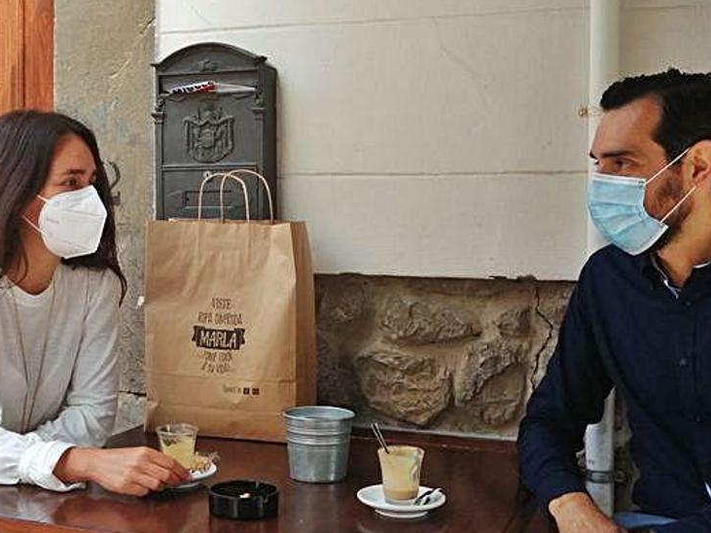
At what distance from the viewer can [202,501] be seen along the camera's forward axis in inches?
67.1

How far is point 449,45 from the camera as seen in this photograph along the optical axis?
2212 millimetres

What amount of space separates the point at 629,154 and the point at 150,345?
956 millimetres

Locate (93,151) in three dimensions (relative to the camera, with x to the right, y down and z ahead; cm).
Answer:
(-49, -22, 209)

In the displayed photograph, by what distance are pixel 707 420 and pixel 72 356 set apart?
3.65 feet

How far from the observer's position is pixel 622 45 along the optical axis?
2.11 m

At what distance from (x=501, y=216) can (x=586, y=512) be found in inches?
26.4

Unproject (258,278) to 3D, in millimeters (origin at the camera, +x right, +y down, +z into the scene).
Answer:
(-181, 23, 2098)

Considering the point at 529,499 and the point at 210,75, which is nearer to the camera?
the point at 529,499

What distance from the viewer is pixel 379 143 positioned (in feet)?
7.42

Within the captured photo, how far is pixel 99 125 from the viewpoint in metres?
2.46

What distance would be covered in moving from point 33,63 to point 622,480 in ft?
5.18

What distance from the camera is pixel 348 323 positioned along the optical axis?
2.33 metres

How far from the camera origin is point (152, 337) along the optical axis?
2.17 metres

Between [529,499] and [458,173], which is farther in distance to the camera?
[458,173]

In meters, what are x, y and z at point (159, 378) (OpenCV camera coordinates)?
(-0.38, 0.22, 2.17)

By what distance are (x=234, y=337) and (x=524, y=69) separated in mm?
747

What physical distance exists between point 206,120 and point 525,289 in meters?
0.73

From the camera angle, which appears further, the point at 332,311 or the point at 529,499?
the point at 332,311

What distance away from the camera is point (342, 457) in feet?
6.08

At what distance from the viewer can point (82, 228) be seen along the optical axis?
200 cm
